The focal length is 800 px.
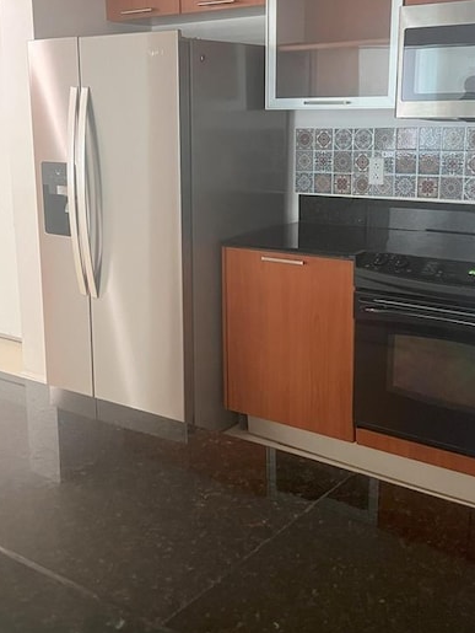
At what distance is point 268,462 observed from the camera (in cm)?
118

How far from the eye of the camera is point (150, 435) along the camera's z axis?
1.26 metres

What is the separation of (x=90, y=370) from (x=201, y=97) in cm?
127

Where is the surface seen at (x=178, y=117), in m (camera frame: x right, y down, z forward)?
(-0.22, -0.75, 2.96)

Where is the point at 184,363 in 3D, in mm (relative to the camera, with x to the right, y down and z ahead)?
(-213, 187, 3211)

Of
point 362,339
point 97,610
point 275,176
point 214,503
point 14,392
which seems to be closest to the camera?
point 97,610

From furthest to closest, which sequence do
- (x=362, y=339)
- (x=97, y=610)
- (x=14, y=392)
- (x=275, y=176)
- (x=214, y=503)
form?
(x=275, y=176)
(x=362, y=339)
(x=14, y=392)
(x=214, y=503)
(x=97, y=610)

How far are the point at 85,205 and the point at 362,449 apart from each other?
146 cm

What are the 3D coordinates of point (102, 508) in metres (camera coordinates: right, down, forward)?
(-0.17, 0.24, 1.02)

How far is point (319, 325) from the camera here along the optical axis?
3047mm

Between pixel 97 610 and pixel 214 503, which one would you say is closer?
pixel 97 610

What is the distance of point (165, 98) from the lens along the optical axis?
298cm

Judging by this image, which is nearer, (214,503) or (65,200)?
(214,503)

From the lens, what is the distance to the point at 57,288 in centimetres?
348

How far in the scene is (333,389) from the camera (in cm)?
307

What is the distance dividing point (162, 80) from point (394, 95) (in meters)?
0.87

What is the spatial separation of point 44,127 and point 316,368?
153cm

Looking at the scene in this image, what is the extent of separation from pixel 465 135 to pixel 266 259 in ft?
2.97

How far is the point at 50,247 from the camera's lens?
3450mm

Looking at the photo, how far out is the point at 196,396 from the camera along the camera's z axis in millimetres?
3293

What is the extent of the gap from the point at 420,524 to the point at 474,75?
6.92 feet

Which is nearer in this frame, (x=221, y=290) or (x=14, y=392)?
(x=14, y=392)

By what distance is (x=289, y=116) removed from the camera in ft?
11.6
